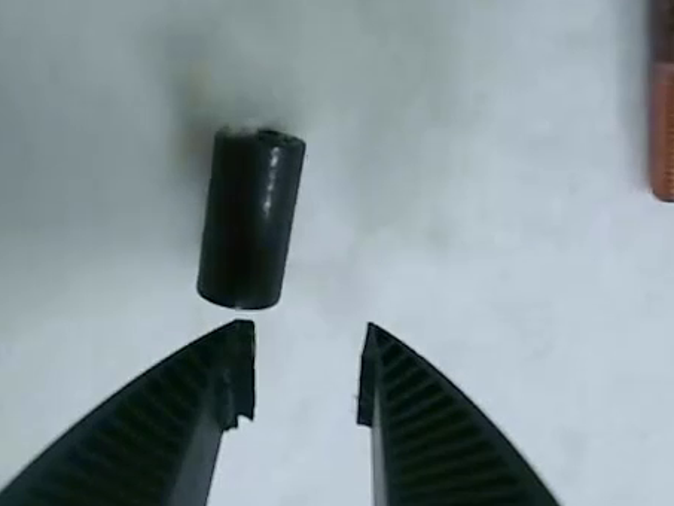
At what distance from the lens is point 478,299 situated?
0.516 feet

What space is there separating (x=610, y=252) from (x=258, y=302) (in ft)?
0.265

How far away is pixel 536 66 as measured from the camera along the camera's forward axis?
0.140m

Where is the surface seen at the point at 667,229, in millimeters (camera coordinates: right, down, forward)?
(74, -5, 156)

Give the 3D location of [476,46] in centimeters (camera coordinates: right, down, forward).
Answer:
(2.8, -4.2, 13.7)

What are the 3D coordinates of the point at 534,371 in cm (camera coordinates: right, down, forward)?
(4.8, 2.9, 16.6)

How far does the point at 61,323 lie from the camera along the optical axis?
0.150 meters

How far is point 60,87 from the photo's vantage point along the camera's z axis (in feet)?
0.433

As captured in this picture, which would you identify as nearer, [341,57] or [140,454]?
[140,454]

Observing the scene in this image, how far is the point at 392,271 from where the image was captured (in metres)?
0.152

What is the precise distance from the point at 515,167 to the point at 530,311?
0.118 ft

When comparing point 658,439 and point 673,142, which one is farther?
point 658,439

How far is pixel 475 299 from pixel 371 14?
0.068m

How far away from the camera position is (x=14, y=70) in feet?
0.424

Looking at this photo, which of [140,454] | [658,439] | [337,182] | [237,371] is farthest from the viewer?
[658,439]

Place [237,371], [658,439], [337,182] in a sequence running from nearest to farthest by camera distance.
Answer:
[237,371] < [337,182] < [658,439]

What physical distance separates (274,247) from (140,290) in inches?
1.40

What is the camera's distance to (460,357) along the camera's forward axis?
0.162 metres

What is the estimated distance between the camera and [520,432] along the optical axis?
171 mm

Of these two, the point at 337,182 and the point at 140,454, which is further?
the point at 337,182

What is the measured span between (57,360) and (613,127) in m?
0.134

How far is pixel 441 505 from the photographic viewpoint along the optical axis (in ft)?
0.289

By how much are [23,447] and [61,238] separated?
0.055 metres
